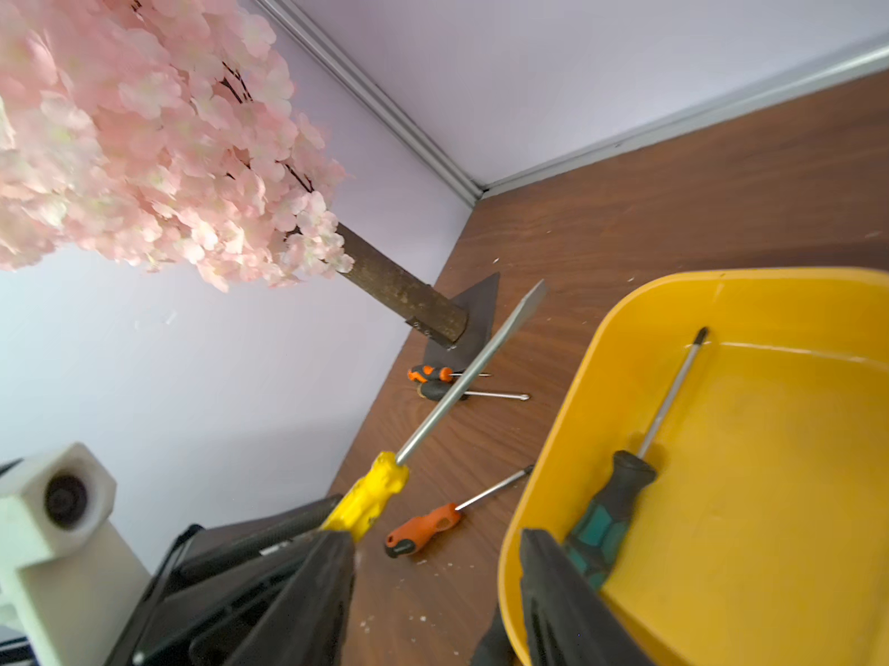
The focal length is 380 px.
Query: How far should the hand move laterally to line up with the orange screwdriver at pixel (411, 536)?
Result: Left 1.1 cm.
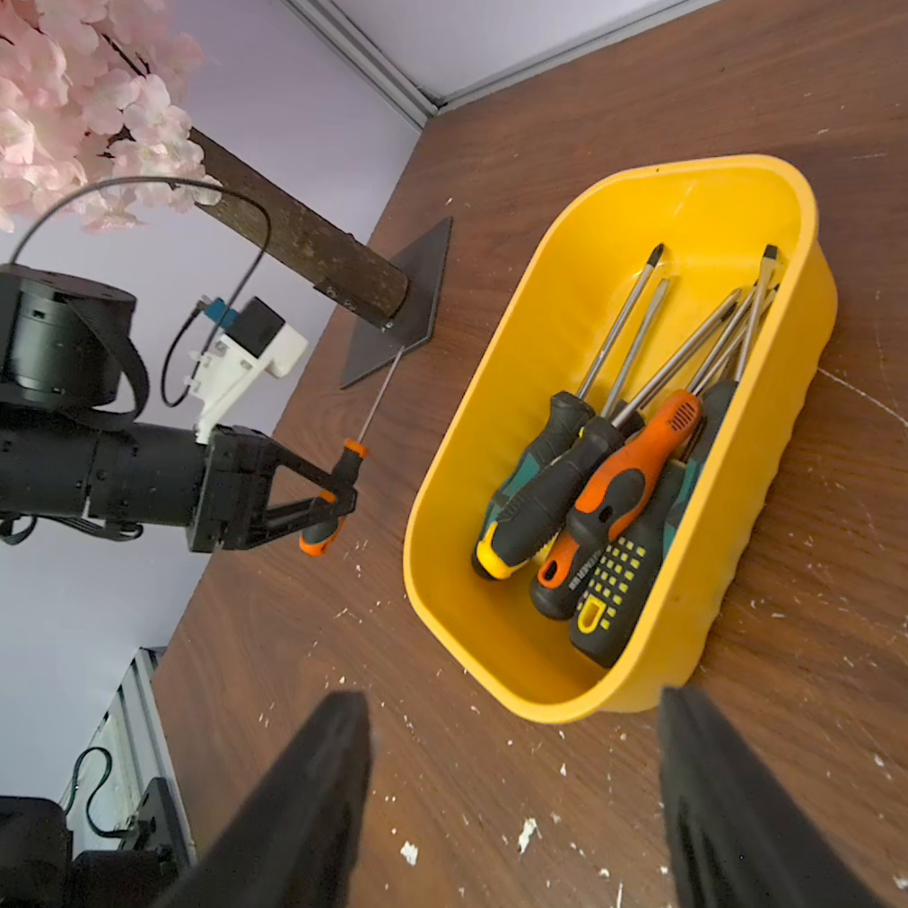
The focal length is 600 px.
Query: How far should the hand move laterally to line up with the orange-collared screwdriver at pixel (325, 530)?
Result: Left 12.1 cm.
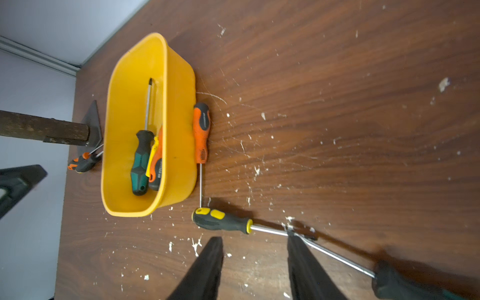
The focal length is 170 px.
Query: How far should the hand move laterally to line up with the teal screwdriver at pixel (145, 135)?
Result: Left 19.3 cm.
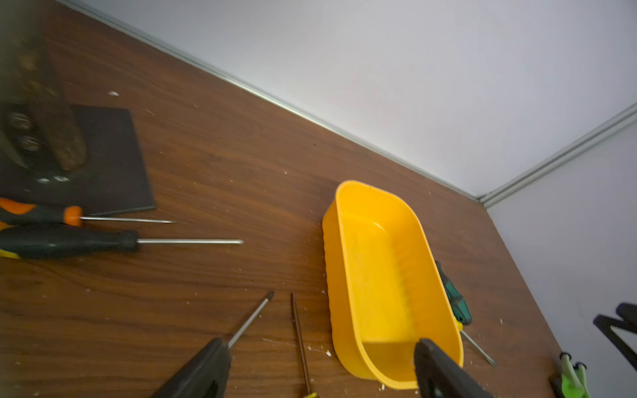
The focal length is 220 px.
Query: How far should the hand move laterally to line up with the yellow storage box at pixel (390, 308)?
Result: Right 10.6 cm.
